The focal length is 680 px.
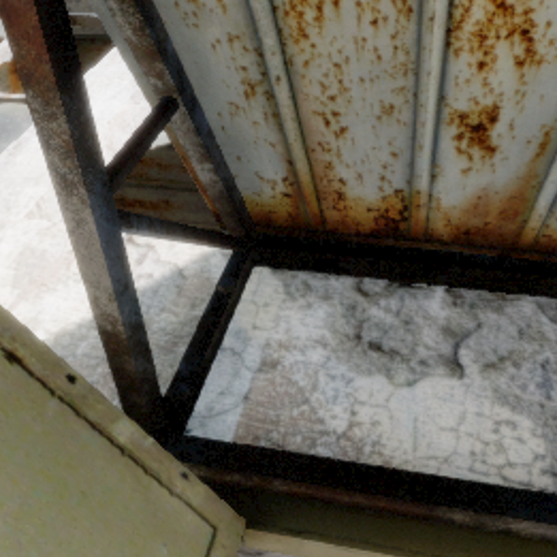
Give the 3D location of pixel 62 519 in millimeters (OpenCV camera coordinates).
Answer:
(-369, 417, 1147)

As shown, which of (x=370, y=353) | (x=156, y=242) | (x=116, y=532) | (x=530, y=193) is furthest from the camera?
(x=156, y=242)

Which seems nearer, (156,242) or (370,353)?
(370,353)

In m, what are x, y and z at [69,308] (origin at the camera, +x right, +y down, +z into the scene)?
(-0.66, 0.10, 2.17)

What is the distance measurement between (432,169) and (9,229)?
160 centimetres

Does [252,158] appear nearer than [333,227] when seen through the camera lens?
Yes

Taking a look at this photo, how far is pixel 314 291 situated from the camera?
218 cm

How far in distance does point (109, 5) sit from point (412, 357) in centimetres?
119

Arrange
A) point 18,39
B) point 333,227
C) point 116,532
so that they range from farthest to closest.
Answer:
point 333,227, point 116,532, point 18,39

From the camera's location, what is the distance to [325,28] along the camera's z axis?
1324 mm

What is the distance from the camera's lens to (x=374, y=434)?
1721 mm

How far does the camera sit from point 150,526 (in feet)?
4.21

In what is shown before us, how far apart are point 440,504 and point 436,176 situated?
814 millimetres

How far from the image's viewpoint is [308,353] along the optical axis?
196cm

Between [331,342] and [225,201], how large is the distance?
20.1 inches

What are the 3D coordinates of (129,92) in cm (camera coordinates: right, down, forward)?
(-73, -90, 344)

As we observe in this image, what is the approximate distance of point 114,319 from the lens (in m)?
1.33

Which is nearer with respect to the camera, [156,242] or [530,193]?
[530,193]

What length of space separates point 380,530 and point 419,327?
2.30 ft

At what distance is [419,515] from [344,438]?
289 mm

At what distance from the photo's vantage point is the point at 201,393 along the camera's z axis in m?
1.86

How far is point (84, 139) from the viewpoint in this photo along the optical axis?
44.4 inches

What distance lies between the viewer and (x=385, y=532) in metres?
1.49
